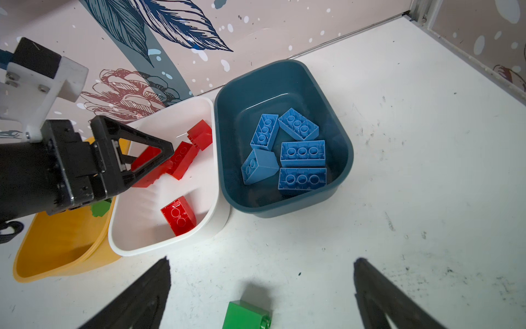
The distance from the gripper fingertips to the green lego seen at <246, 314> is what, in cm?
13.5
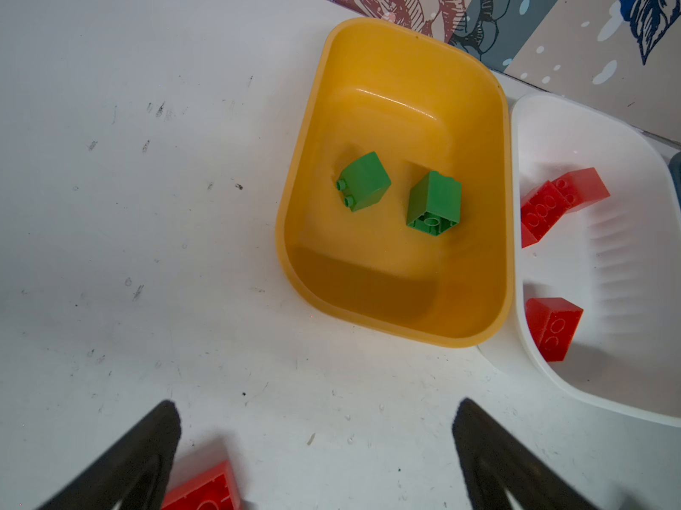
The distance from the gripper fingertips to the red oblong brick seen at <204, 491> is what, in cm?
12.3
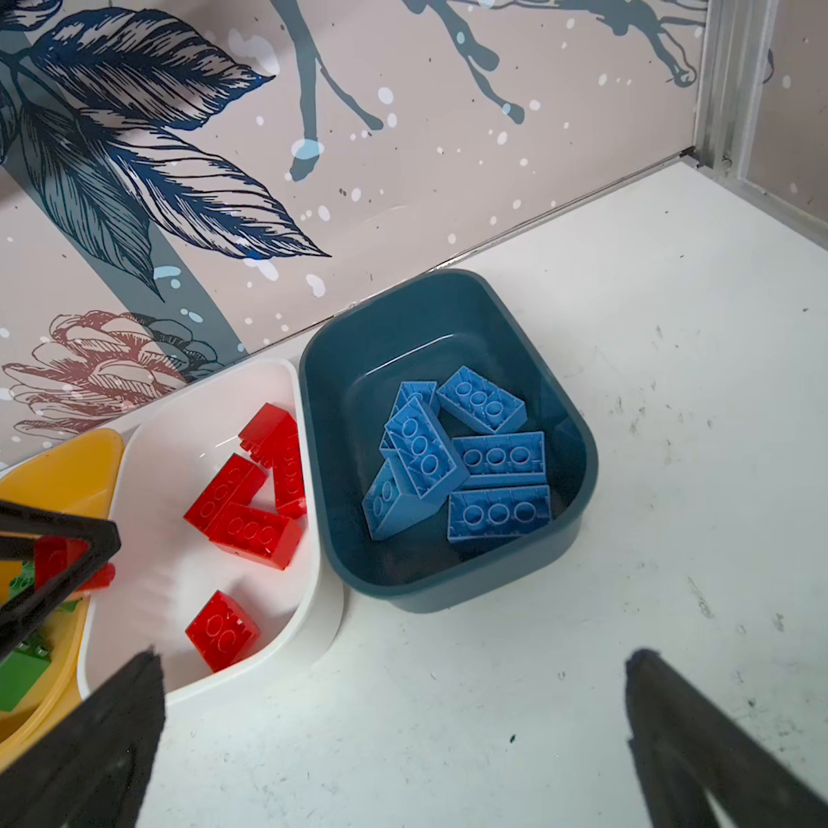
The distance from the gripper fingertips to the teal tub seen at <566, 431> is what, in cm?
21.3
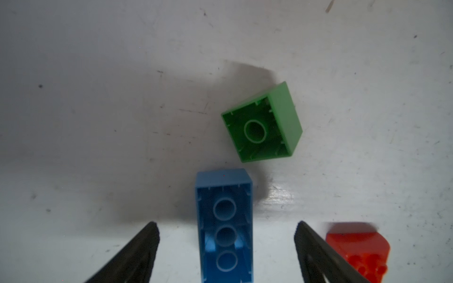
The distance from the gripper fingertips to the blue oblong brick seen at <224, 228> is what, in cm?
0.1
